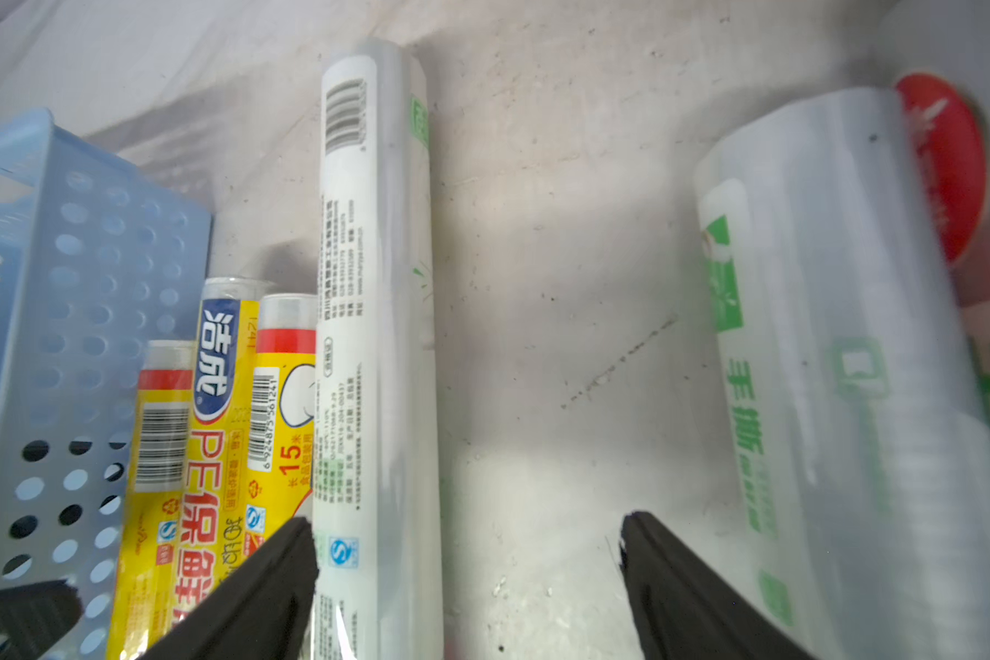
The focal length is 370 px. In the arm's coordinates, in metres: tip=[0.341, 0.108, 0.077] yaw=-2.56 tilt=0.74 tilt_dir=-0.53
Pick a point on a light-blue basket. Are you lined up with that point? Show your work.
Light-blue basket: pixel (76, 249)
Spot straight below the gripper: (525, 486)
Gap right in the image ≈ -0.200 m
Gap up in the image ≈ 0.096 m
Image right, in the arm's axes = (cos(yaw), sin(yaw)) = (cos(-2.56), sin(-2.56)) = (-0.836, -0.549)
Image up, in the arm's axes = (-sin(yaw), cos(yaw)) = (0.549, -0.836)
Move = gap right · image right + gap up · image up = -0.200 · (-0.836, -0.549) + 0.096 · (0.549, -0.836) = (0.220, 0.030) m
Goal = tip + move = (0.341, 0.108) + (0.220, 0.030) = (0.561, 0.138) m
Length of the move = √(0.220² + 0.030²) = 0.222 m
Lined up (within 0.02 m)? 0.222 ≥ 0.02, so no
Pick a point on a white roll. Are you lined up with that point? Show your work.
White roll: pixel (866, 462)
Spot straight below the gripper: (525, 486)
Gap right in the image ≈ 0.088 m
Gap up in the image ≈ 0.020 m
Image right, in the arm's axes = (cos(yaw), sin(yaw)) = (cos(-2.56), sin(-2.56)) = (-0.836, -0.549)
Image up, in the arm's axes = (-sin(yaw), cos(yaw)) = (0.549, -0.836)
Move = gap right · image right + gap up · image up = 0.088 · (-0.836, -0.549) + 0.020 · (0.549, -0.836) = (-0.063, -0.065) m
Goal = tip + move = (0.341, 0.108) + (-0.063, -0.065) = (0.278, 0.043) m
Length of the move = √((-0.063)² + (-0.065)²) = 0.091 m
Lined up (within 0.02 m)? 0.091 ≥ 0.02, so no
